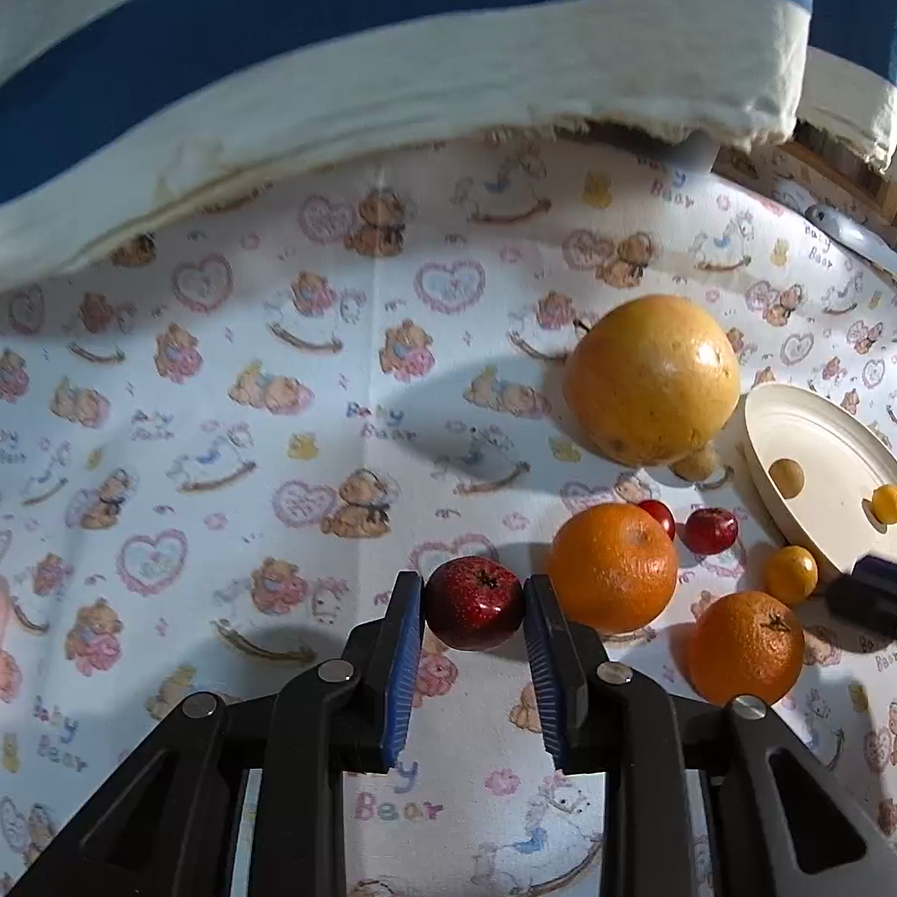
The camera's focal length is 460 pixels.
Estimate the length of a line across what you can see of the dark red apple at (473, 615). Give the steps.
Real size: about 2.5 cm
Edges: (473, 556), (473, 650)
Size in the image = 650 - 556 = 94 px
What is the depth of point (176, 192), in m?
0.11
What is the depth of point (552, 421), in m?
0.25
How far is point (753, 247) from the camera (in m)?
0.21
